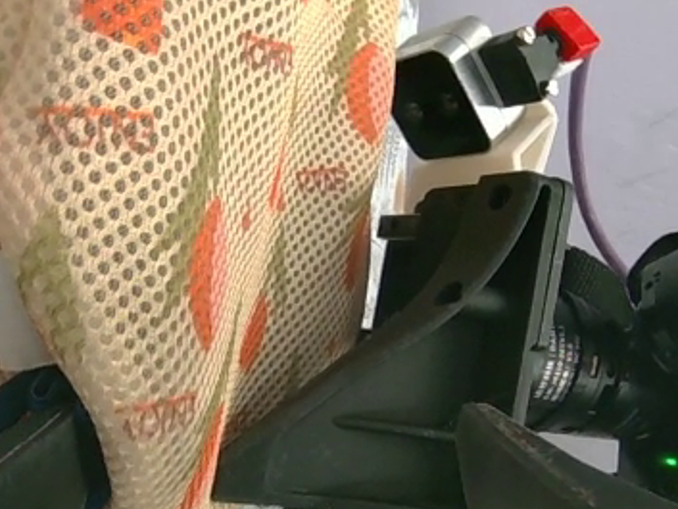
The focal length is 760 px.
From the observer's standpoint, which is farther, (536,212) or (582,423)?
(582,423)

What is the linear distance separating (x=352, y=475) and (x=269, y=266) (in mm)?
60

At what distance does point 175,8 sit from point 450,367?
12.6cm

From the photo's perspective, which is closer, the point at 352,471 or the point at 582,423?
the point at 352,471

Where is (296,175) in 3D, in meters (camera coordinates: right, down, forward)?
(-0.011, -0.020, 0.199)

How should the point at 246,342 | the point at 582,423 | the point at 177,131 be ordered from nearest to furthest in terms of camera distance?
the point at 177,131 < the point at 246,342 < the point at 582,423

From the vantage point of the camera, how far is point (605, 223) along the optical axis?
0.660m

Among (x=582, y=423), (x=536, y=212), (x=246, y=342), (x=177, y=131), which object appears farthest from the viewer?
(x=582, y=423)

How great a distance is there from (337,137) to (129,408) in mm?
102

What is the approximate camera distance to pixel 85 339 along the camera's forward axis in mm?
123

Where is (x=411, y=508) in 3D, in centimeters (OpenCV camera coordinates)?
(2.0, 6.8, 19.9)

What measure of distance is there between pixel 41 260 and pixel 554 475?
0.084 meters

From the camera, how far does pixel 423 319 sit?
0.675 feet

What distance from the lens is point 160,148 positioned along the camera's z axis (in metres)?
0.130

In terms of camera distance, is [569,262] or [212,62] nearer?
[212,62]

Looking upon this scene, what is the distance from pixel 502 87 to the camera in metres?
0.264

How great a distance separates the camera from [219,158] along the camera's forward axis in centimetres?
14.7

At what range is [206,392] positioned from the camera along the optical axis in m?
0.156

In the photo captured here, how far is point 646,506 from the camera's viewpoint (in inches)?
3.65

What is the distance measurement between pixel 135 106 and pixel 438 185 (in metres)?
0.179

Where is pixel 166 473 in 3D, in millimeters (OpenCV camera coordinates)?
(-35, 44, 147)

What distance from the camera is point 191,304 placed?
0.463 ft

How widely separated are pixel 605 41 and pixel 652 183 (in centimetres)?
12.0
